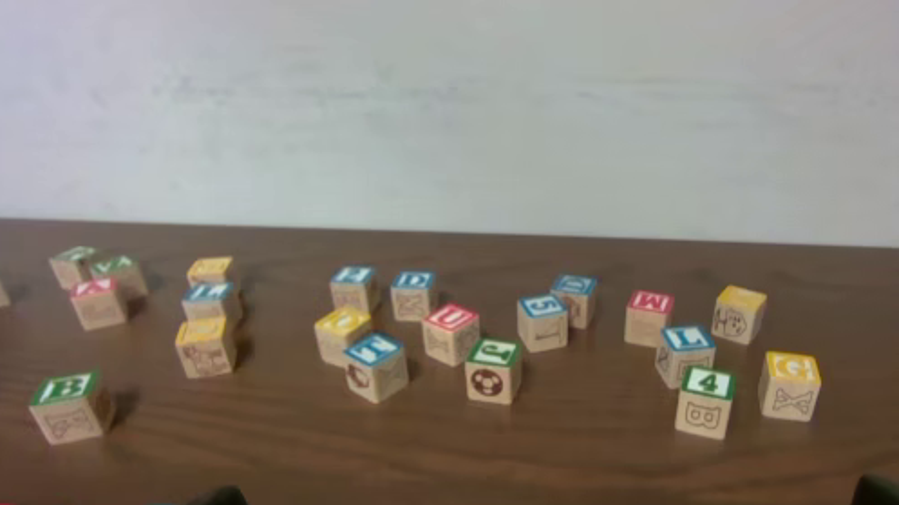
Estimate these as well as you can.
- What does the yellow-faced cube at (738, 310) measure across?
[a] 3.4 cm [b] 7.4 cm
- a
